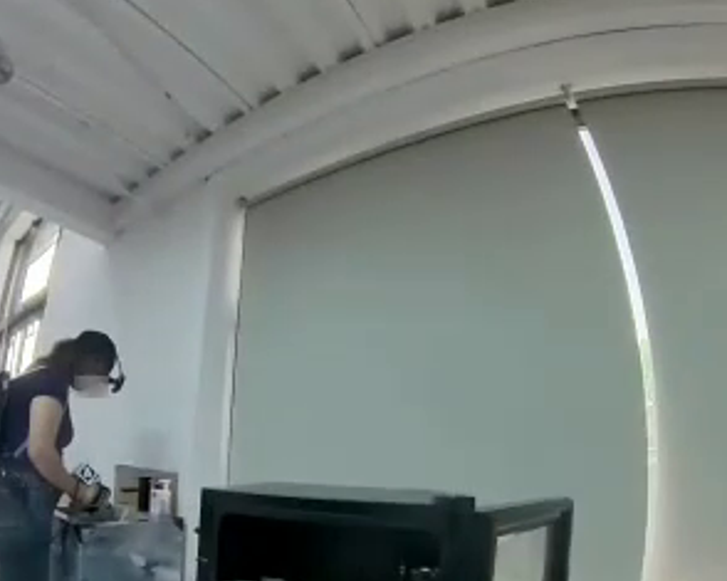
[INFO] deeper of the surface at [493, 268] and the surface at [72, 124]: The surface at [72, 124].
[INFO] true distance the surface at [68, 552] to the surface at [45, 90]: 2.38 m.
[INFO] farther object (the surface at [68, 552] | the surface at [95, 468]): The surface at [95, 468].
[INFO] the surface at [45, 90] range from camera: 1.60 m.
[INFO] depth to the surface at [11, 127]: 1.71 m.
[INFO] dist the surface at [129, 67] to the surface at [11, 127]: 0.96 m.
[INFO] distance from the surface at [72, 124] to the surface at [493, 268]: 2.44 m.
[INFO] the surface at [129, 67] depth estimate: 1.67 m.
